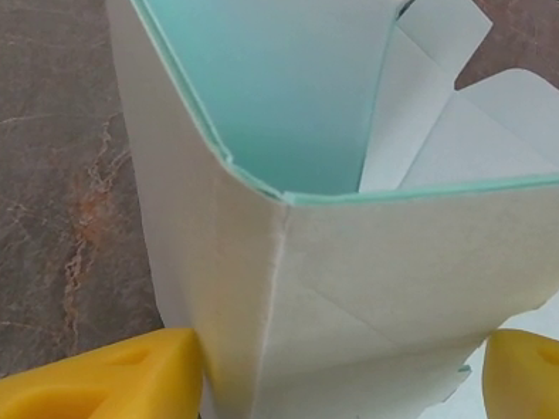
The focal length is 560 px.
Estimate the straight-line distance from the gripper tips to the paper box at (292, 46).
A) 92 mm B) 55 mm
B
